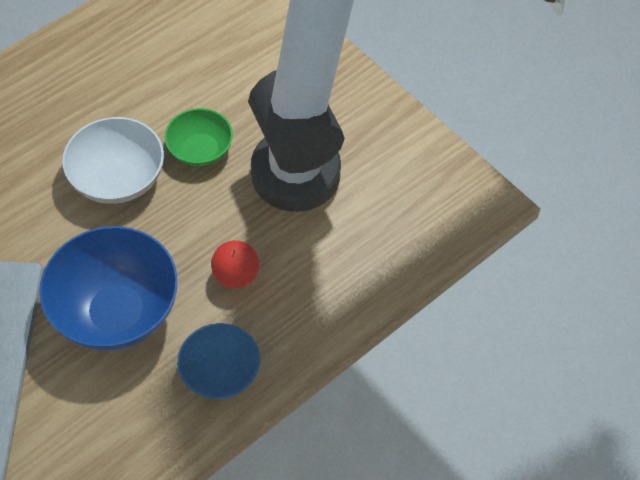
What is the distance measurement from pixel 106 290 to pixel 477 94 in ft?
4.643

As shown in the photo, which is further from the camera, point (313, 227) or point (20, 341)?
point (313, 227)

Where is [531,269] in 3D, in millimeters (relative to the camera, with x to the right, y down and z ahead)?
(457, 64, 2435)

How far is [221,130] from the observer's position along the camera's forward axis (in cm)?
162.8

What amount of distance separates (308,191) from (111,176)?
0.931 ft

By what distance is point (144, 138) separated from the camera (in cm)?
160.4

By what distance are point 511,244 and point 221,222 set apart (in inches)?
41.74

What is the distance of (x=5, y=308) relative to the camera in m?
1.475

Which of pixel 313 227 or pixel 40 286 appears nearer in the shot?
pixel 40 286

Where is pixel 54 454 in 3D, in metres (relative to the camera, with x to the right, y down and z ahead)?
(-0.326, 0.263, 1.385)

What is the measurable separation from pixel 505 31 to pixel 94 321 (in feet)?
5.367

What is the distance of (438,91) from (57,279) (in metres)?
1.429

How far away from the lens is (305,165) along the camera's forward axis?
1.497 m

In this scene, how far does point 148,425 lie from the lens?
4.615ft

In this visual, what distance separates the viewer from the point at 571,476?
86.36 inches

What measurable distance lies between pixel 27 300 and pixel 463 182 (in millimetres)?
623

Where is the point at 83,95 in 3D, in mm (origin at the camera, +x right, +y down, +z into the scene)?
(-352, -215, 1676)

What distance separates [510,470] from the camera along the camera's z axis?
2.198 m

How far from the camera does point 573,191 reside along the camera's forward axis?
8.342 ft

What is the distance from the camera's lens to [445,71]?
2.718 metres

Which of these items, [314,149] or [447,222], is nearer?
[314,149]
